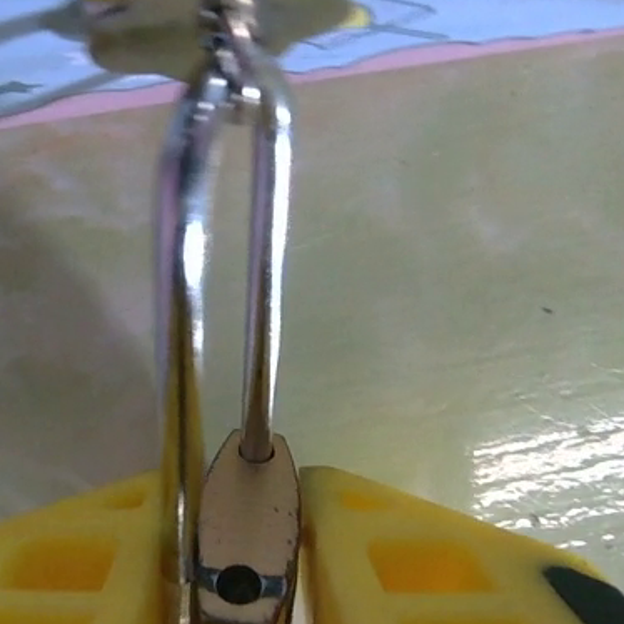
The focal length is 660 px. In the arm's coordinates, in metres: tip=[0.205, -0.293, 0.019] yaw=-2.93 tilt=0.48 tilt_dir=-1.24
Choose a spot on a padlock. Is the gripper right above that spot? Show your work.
Padlock: at (247, 548)
Where the gripper would land: (241, 459)
Gap right in the image ≈ 0.002 m
Gap up in the image ≈ -0.004 m
Image right, in the arm's axes = (cos(yaw), sin(yaw)) = (cos(-2.93), sin(-2.93)) = (-0.978, -0.210)
Image up, in the arm's axes = (-sin(yaw), cos(yaw)) = (0.210, -0.978)
Move = gap right × image right + gap up × image up = 0.002 × (-0.978, -0.210) + (-0.004) × (0.210, -0.978) = (-0.003, 0.003) m
New position = tip + move = (0.205, -0.293) + (-0.003, 0.003) = (0.202, -0.290) m
Length of the move = √((-0.003)² + 0.003²) = 0.004 m
Lined up (within 0.02 m)? 0.004 < 0.02, so yes
